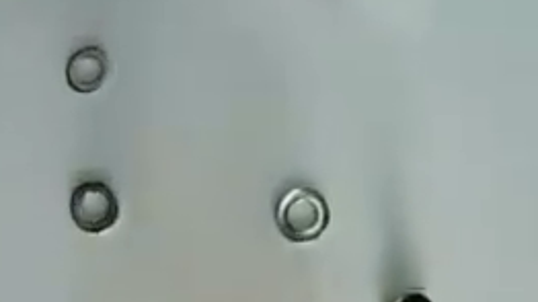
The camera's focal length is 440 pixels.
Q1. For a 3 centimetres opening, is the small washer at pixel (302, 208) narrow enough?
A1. yes

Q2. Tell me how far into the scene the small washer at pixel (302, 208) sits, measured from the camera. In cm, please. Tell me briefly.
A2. Somewhere near 14.9 centimetres.

